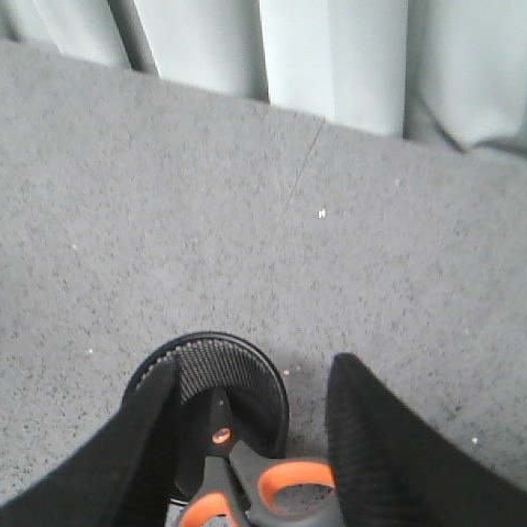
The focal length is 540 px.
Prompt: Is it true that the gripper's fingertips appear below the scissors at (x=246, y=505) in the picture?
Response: No.

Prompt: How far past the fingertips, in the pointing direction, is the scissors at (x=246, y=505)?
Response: About 8.2 cm along the axis.

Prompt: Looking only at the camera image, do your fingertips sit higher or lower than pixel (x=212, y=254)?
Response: In the camera image, the fingertips appear lower than pixel (x=212, y=254).

